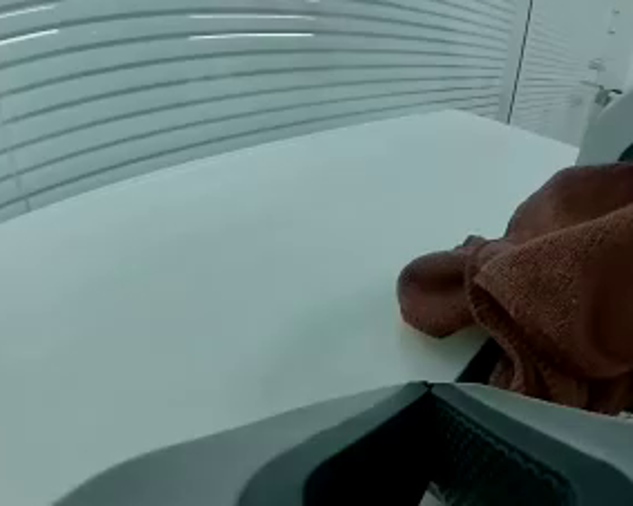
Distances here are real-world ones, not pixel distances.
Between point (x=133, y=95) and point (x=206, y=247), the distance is 23.9 centimetres.
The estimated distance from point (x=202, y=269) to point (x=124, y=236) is 10.6 centimetres.
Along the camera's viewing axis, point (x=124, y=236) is 32.6 centimetres out.
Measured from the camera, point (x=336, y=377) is 19.7 centimetres away.
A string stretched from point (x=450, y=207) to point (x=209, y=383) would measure 28.1 centimetres.
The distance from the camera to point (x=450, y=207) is 34.3 centimetres.
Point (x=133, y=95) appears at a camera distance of 39.2 centimetres.
